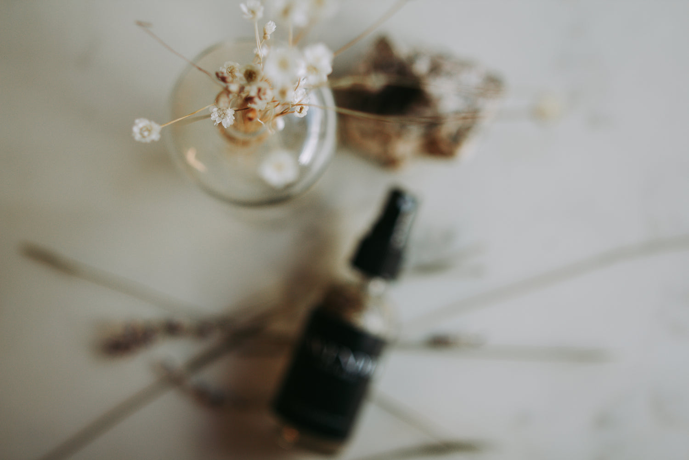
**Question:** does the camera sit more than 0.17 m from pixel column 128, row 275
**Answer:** Yep.

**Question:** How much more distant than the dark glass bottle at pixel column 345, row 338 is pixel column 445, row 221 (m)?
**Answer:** Approx. 0.041 m.

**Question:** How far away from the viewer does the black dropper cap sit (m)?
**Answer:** Approx. 0.219 m.

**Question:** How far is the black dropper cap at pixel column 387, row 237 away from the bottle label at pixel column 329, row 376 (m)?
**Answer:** Approx. 0.063 m.

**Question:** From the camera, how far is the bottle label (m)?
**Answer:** Approx. 0.223 m.

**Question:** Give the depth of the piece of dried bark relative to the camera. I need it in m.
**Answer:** Approx. 0.231 m.

